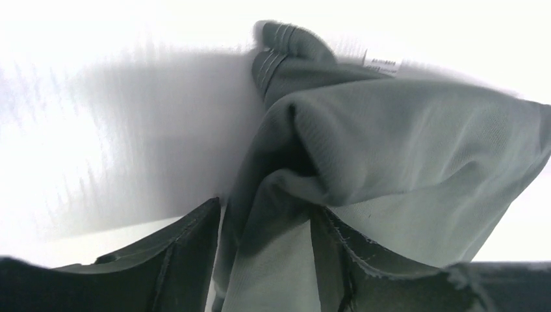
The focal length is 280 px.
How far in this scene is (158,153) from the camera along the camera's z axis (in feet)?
0.406

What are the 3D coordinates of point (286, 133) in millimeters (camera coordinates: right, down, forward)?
(3, -10, 115)

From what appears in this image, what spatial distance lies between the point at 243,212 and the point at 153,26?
0.087 m

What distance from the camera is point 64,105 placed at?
0.101 meters

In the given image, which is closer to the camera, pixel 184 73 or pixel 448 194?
pixel 184 73

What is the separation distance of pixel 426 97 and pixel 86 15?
14.3 cm

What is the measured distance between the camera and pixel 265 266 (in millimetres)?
149

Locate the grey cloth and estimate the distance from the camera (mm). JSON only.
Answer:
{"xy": [403, 162], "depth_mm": 137}

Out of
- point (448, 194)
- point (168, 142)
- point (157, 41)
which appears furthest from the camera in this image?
point (448, 194)

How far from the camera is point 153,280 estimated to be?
64 millimetres

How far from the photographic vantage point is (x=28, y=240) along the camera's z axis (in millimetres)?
120

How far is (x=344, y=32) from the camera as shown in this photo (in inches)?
5.10

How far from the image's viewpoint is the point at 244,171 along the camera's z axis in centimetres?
12.9

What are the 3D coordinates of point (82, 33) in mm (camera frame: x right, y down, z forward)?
(-66, -42, 93)

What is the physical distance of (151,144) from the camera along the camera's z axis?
0.396 ft

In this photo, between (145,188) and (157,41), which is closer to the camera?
(157,41)

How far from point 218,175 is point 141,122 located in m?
0.044

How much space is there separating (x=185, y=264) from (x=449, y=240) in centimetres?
21.9
